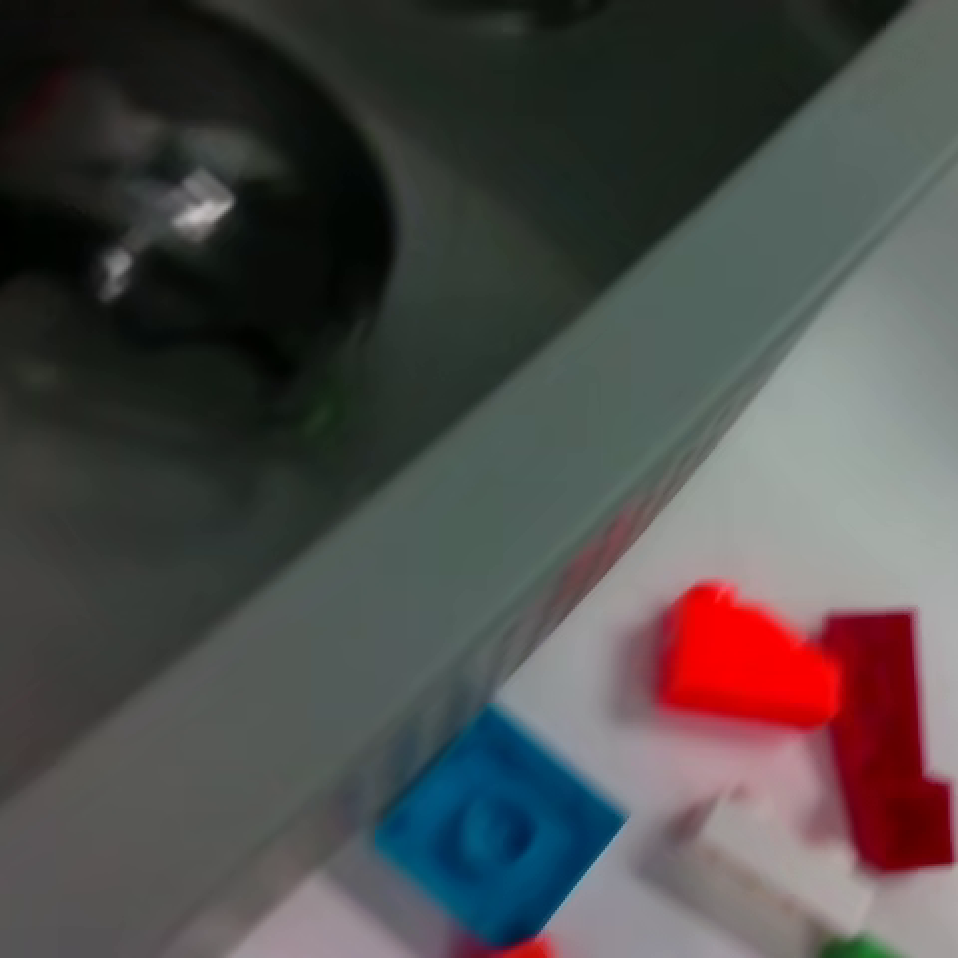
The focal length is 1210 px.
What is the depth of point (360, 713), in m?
0.07
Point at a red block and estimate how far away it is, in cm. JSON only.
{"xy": [741, 661], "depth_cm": 22.2}
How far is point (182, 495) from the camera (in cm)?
22.3
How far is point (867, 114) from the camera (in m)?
0.09
